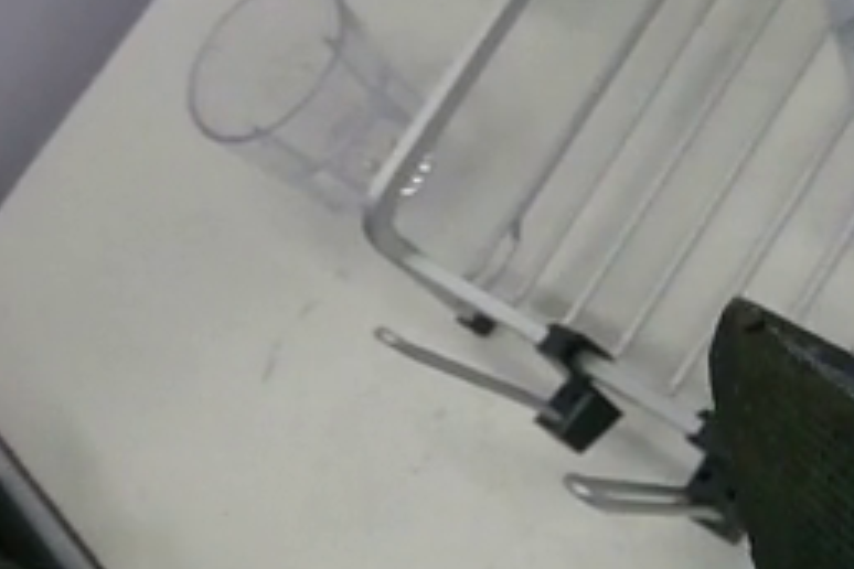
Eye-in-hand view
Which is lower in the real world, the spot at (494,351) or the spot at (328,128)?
the spot at (494,351)
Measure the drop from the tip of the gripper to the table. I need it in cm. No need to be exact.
31 centimetres
